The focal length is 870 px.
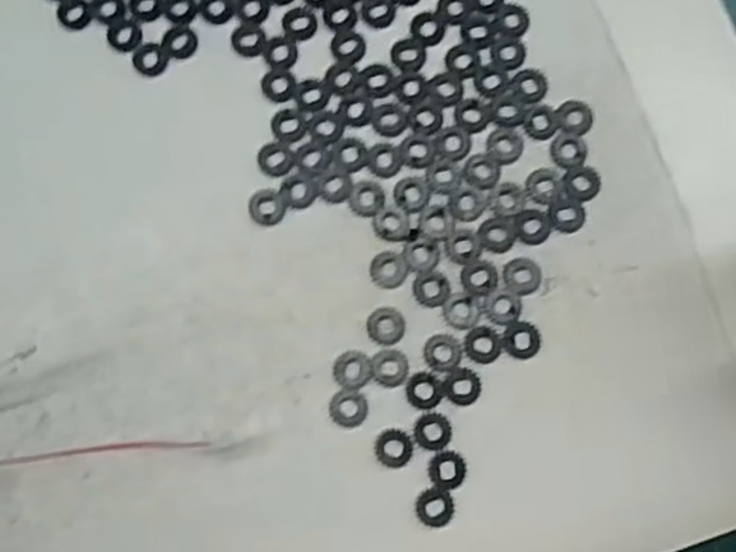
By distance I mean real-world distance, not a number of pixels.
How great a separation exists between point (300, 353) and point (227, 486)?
4.1cm

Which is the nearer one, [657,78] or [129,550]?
[129,550]

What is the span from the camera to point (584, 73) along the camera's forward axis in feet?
0.838

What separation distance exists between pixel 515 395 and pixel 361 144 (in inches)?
3.30

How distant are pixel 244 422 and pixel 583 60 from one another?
0.144 m

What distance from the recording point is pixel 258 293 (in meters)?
0.246

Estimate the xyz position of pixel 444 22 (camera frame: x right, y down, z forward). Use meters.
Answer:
(0.023, -0.075, 0.258)

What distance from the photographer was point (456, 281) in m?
0.243

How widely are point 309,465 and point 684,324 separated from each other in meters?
0.111

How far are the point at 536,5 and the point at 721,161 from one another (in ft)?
0.231

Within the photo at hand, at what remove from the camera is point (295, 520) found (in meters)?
0.232

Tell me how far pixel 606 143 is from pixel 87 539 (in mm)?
182

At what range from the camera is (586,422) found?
23.8 cm

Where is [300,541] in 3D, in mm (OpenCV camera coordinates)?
(-18, 71, 231)

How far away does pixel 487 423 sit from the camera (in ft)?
0.775

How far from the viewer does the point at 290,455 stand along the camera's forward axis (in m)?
0.235

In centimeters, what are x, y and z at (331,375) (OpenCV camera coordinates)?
(-1.0, 2.8, 23.9)

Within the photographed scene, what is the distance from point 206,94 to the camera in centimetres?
25.4

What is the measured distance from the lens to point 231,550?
23.2 cm
